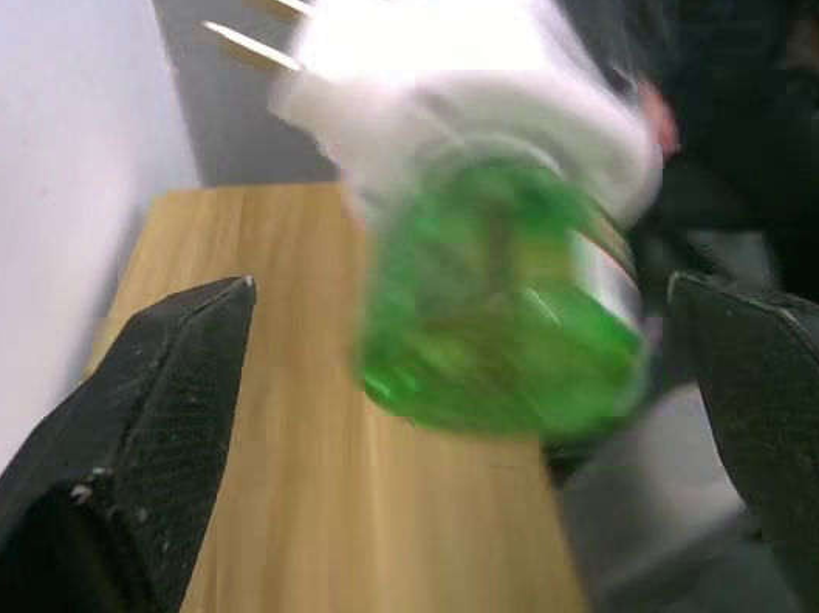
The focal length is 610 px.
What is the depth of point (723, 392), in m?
0.087
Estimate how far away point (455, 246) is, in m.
0.086
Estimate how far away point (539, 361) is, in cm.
8.1
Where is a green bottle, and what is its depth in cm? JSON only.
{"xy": [510, 344], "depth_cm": 8.1}
